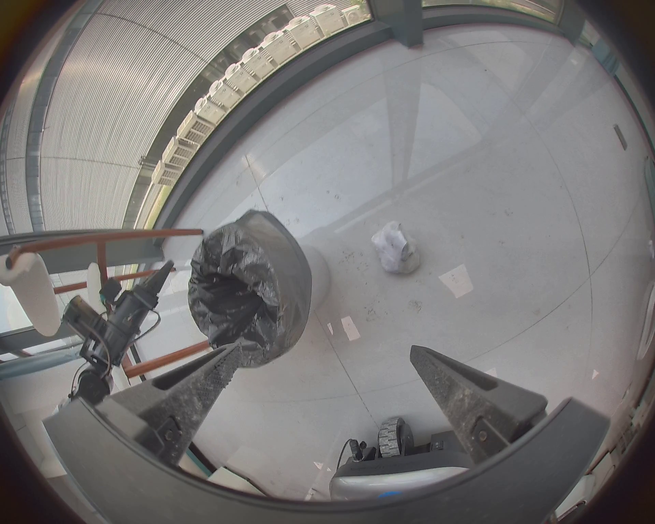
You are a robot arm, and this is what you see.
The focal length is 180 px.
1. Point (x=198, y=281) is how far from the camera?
11.3 in
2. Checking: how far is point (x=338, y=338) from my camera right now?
17.8 in
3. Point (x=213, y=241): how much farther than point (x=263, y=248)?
1.8 in
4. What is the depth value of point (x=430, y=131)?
12.9 in
